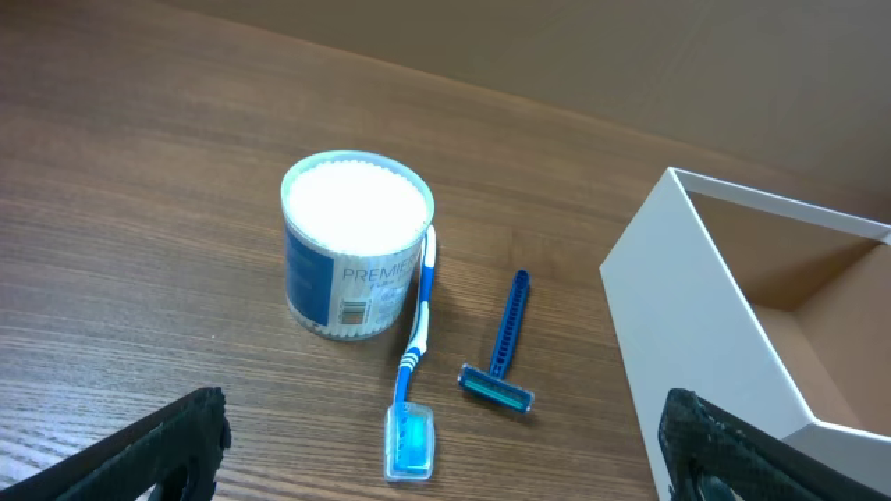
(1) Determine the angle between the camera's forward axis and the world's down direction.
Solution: Approximately 48 degrees
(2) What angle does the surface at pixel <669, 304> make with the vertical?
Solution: Approximately 0 degrees
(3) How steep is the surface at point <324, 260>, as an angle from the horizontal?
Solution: Approximately 87 degrees
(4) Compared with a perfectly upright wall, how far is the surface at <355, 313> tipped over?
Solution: Approximately 2 degrees
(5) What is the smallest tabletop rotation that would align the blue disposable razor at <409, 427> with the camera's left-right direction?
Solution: Approximately 89 degrees
